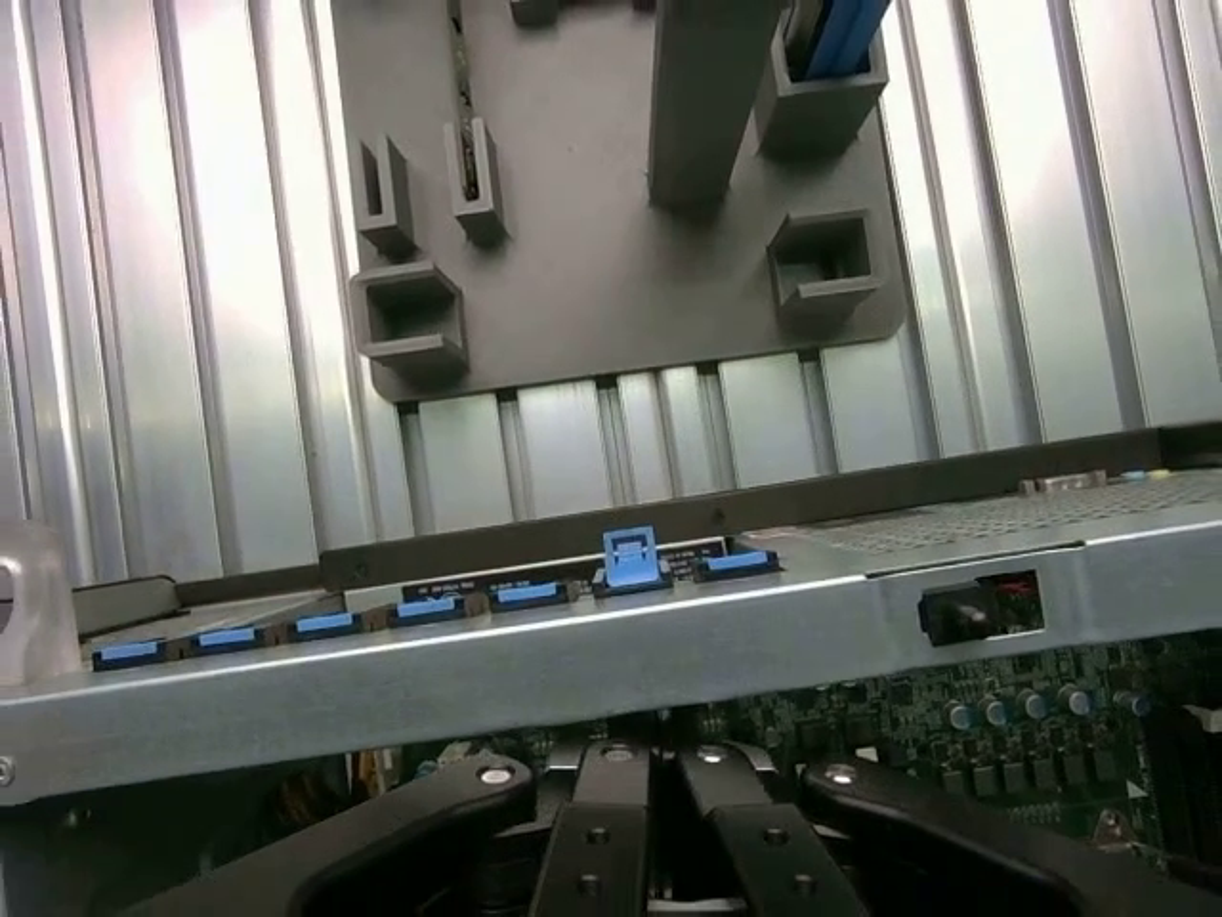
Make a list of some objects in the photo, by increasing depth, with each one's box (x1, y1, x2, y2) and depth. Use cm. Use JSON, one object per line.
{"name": "metal server chassis", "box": [0, 470, 1222, 806], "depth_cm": 12.0}
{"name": "gray plastic tool holder", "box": [649, 0, 781, 208], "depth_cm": 18.9}
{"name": "blue plastic tool", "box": [829, 0, 890, 76], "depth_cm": 24.5}
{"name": "green circuit board", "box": [405, 632, 1222, 850], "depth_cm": 26.2}
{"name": "gray plastic tool holder", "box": [357, 136, 416, 260], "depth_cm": 27.2}
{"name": "gray plastic tool holder", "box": [754, 34, 888, 160], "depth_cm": 27.3}
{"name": "gray plastic tool holder", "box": [445, 117, 506, 248], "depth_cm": 27.8}
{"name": "gray plastic tool holder", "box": [349, 262, 468, 388], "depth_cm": 28.0}
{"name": "gray plastic tool holder", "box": [768, 210, 882, 334], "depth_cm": 28.1}

